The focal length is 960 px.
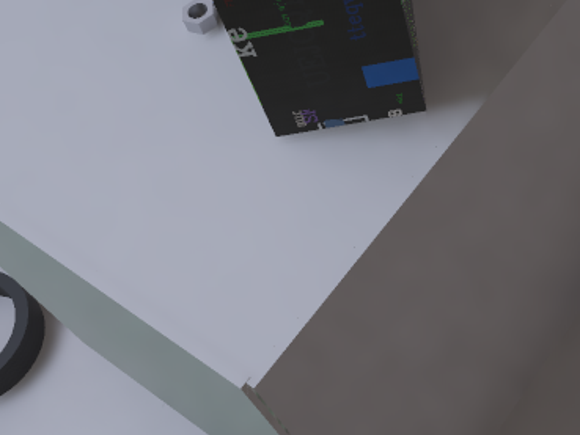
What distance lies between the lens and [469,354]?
472mm

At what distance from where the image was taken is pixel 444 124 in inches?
13.89

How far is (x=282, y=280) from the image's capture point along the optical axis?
33.6 centimetres

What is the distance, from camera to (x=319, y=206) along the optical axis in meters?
0.35

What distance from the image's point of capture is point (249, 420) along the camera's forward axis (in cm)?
38.3

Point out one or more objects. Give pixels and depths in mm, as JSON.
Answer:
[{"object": "nut", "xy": [197, 11], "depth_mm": 412}]
